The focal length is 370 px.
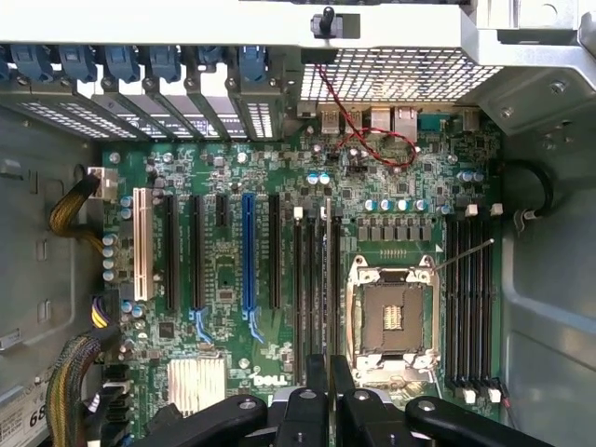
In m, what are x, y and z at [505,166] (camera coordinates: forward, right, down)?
(0.290, 0.166, -0.049)

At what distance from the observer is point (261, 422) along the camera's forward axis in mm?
90

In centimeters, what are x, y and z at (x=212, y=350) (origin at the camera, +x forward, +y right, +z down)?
(29.4, -6.8, 9.9)

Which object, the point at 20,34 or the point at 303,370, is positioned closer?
the point at 20,34

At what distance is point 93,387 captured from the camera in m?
0.284

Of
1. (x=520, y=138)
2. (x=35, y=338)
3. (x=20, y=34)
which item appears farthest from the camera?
(x=520, y=138)

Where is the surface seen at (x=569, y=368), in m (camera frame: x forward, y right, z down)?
(0.230, 0.173, 0.089)

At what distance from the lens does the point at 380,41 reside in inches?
5.65

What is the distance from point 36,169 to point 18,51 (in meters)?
0.083

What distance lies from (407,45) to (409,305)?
0.210m

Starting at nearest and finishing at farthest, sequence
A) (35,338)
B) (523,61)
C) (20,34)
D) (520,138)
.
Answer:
(20,34)
(523,61)
(35,338)
(520,138)

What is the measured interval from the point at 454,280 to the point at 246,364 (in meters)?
0.182

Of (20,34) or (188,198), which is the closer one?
(20,34)

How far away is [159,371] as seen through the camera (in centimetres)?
29.2

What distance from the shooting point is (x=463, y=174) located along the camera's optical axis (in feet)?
0.957

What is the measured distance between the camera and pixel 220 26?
5.52 inches

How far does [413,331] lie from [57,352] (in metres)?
0.261

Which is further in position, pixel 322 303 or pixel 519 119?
pixel 322 303

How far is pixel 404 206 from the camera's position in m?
0.291

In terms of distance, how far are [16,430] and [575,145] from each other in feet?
1.218

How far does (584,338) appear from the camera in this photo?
218mm

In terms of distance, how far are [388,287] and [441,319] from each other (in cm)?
5.3

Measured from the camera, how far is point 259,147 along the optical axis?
293 millimetres
